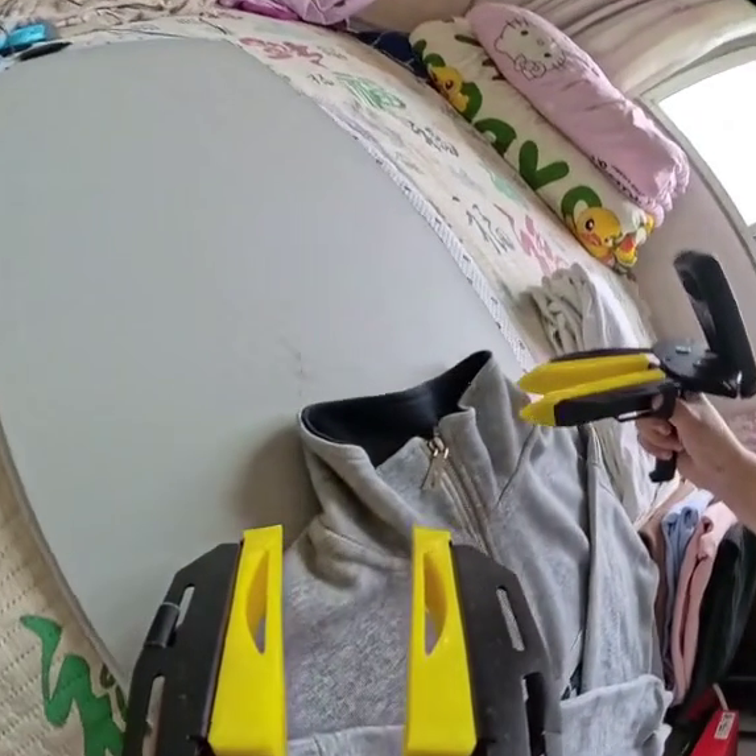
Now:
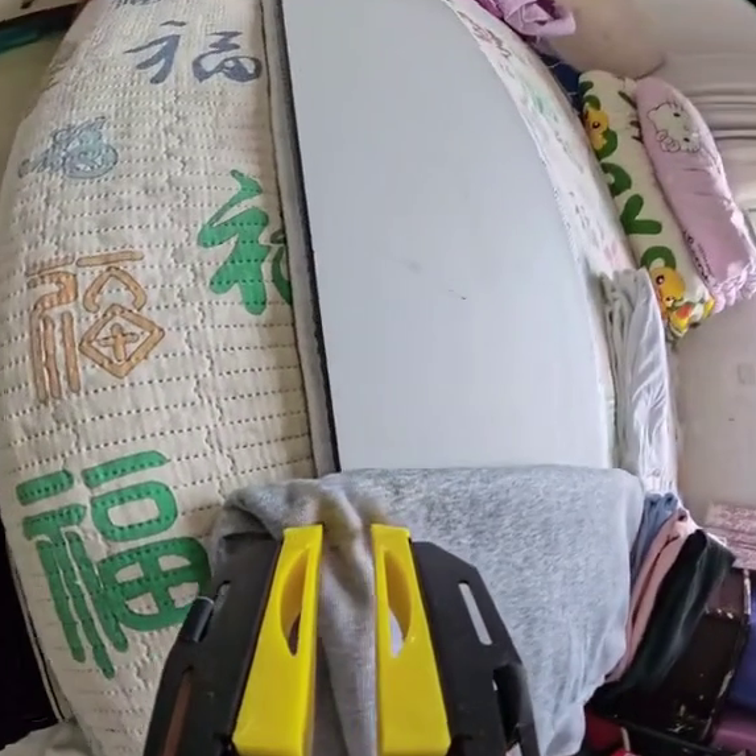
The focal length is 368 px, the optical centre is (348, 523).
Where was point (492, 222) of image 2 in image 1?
[334, 373]
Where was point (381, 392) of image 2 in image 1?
hidden
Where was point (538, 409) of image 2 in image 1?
hidden
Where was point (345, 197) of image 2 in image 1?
[117, 545]
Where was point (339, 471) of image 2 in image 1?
out of view
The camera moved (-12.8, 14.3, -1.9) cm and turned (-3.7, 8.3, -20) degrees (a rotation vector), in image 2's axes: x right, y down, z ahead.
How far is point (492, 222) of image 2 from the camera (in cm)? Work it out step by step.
Match in image 1: (334, 373)
Lens distortion: too large to triangulate
Depth by eye ≈ 23.8 cm
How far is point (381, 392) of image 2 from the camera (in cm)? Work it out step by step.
Match in image 1: hidden, so can't triangulate
Depth by eye ≈ 18.9 cm
